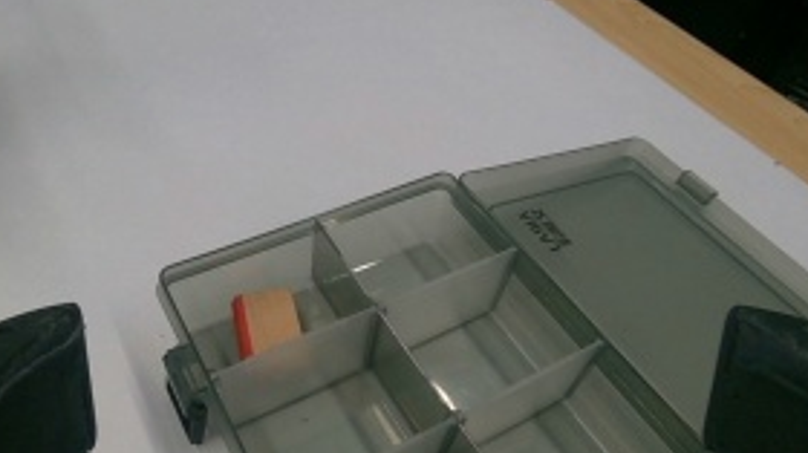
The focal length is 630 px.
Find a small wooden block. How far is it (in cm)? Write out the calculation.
Location: (264, 318)
Edge pixels: (235, 327), (294, 315)
Apparent size = √((294 − 235)² + (327 − 315)²) = 60 px
Real size ≈ 2.4 cm
Depth = focal length × real size / apparent size = 630 × 2.4 / 60 = 25.2 cm
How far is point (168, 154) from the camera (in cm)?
32.7
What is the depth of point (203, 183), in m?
0.316
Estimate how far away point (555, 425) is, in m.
0.241
